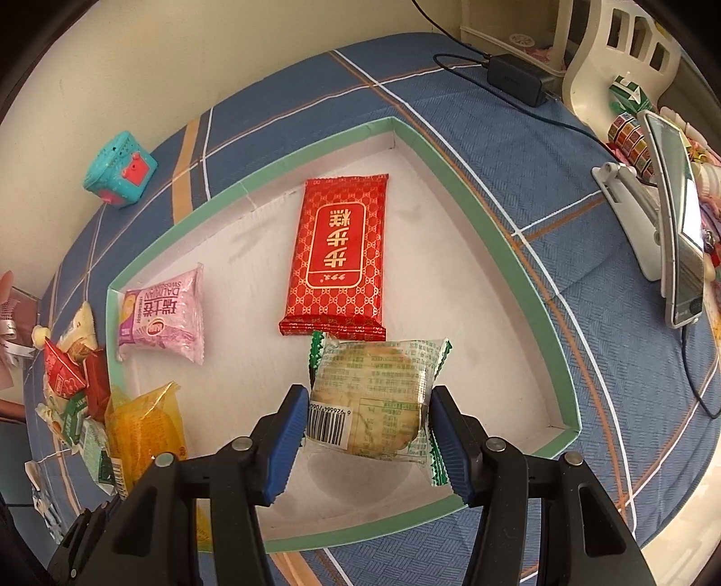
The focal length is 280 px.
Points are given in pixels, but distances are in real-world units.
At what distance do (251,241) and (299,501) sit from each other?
0.583 ft

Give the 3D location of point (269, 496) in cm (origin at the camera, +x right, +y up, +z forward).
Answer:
(-2.7, -4.9, 6.2)

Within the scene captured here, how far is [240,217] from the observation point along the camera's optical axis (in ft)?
0.629

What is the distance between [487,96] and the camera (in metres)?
0.194

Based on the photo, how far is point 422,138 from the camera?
0.150 meters

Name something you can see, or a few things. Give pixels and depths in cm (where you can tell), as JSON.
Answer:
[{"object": "power adapter", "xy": [517, 78]}, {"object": "tray", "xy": [522, 288], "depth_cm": 12.4}, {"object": "clear green-edged round cake packet", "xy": [378, 397]}, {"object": "red packet", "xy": [340, 257], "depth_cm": 15.5}, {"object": "pink packet", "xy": [162, 315], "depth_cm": 14.5}, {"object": "yellow packet", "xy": [144, 424], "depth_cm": 10.6}]

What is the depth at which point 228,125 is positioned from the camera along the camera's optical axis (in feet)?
0.781

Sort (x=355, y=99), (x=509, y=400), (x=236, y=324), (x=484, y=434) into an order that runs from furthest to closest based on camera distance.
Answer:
(x=355, y=99), (x=236, y=324), (x=509, y=400), (x=484, y=434)

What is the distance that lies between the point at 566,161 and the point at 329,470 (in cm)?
29.5

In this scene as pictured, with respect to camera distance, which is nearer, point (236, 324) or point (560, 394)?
point (560, 394)

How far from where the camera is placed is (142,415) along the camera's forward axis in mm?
107

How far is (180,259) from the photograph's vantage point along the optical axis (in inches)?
7.67

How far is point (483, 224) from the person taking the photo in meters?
0.136

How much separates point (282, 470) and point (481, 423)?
4.16 inches

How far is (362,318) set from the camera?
5.70 inches

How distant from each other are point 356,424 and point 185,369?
0.462 feet

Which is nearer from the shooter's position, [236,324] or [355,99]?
[236,324]

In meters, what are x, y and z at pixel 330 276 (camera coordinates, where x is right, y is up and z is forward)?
(-0.020, 0.023, 0.153)
